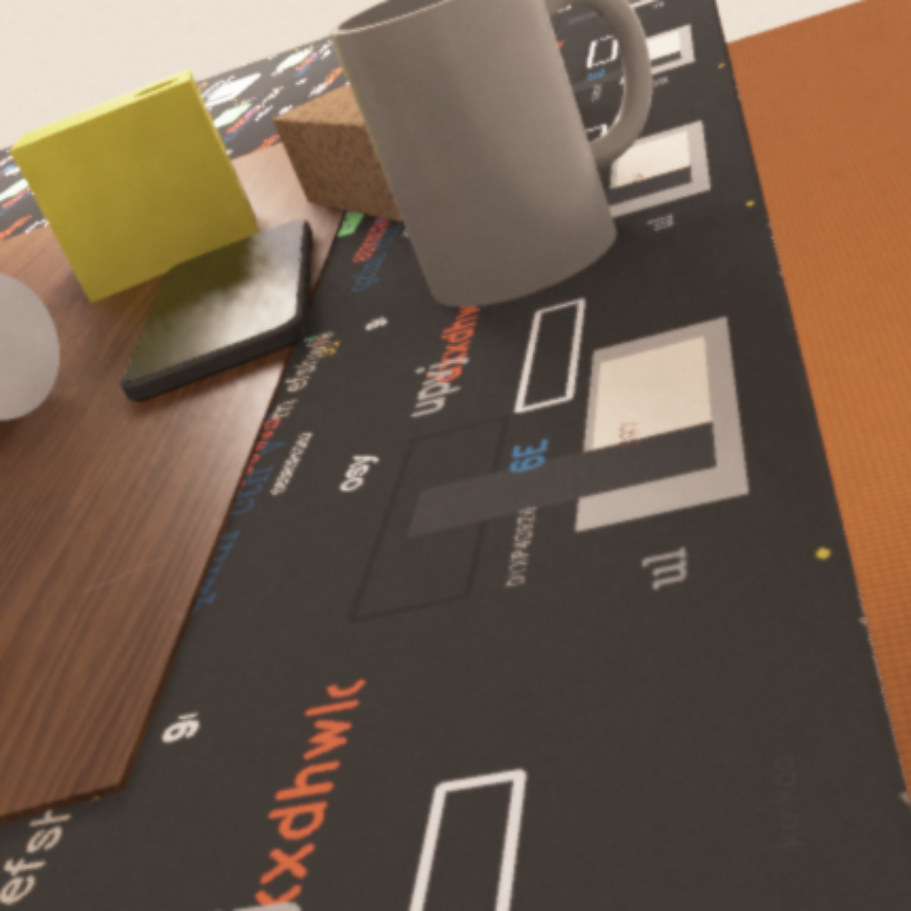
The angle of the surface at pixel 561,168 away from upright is 0°.
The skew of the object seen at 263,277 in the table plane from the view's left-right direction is 84°.
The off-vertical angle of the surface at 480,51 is 0°.
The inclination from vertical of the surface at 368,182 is 0°.
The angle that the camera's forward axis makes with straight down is 64°.
